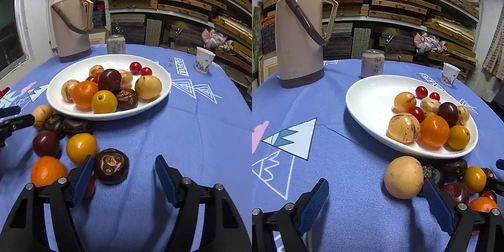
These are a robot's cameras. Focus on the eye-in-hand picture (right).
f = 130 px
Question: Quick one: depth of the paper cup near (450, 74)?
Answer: 39.5 centimetres

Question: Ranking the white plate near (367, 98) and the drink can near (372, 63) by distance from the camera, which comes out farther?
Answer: the drink can

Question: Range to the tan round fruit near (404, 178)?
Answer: 11.9 centimetres

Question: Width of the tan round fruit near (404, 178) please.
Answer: 4.0 centimetres

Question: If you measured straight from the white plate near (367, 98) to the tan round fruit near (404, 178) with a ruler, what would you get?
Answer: 18.7 centimetres

